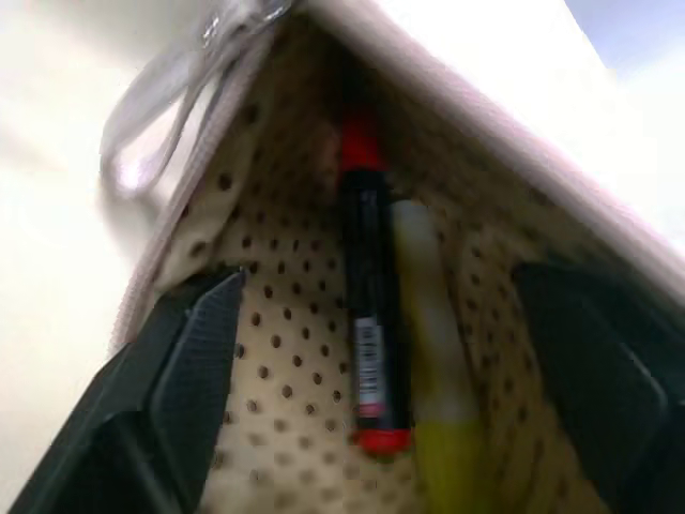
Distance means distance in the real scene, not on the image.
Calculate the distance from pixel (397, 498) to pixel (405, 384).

I'd say 34 mm.

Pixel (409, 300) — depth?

Approximately 139 mm.

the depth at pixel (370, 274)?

135 mm from the camera.

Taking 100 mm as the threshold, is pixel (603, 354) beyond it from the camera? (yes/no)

no

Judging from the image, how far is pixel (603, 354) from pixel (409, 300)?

My estimate is 76 mm.

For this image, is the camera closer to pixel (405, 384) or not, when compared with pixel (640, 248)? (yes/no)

no

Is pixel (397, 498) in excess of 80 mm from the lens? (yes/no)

yes

